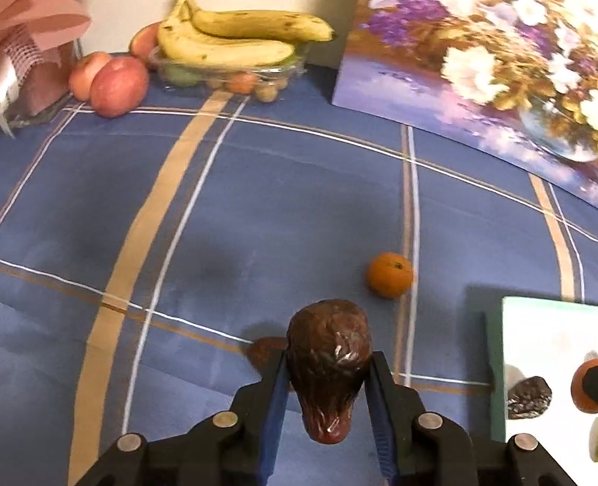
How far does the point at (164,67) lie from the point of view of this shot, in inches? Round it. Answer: 12 inches
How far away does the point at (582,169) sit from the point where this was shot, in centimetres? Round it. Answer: 33 centimetres
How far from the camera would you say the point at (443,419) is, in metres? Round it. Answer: 0.07 metres
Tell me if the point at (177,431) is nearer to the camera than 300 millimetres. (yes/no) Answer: Yes
